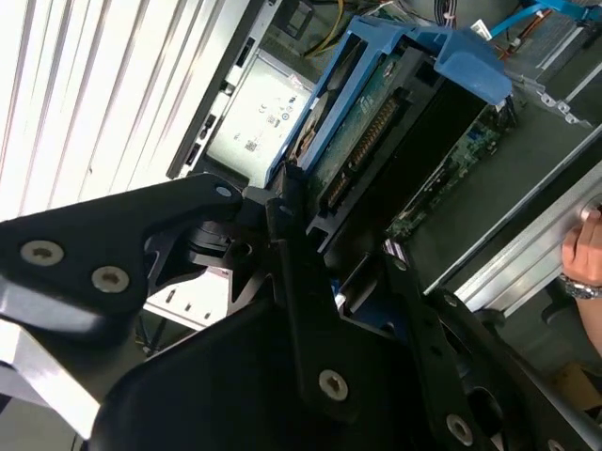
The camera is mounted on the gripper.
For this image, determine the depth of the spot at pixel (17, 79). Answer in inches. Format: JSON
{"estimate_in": 19.7}
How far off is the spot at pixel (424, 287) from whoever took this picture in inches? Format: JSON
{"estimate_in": 18.5}
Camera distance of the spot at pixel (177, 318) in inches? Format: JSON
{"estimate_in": 28.8}
